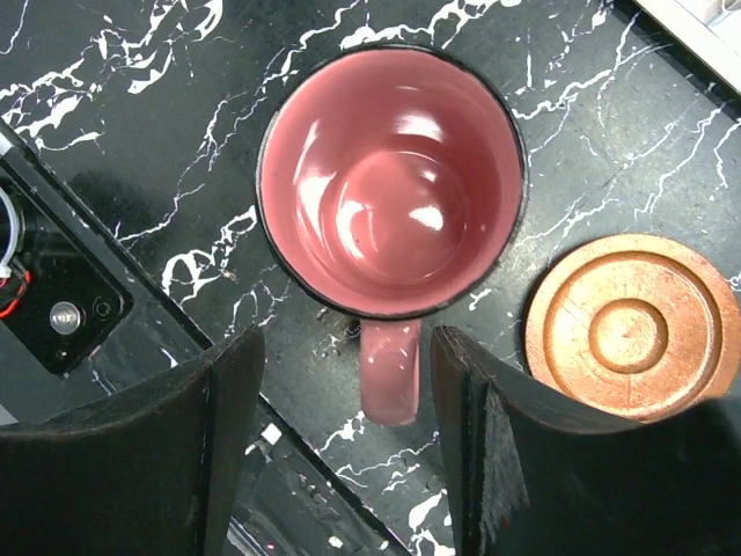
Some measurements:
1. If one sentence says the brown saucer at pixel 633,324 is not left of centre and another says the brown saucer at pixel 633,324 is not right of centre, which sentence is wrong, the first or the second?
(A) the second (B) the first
A
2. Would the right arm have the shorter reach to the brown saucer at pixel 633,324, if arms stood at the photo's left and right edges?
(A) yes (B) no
A
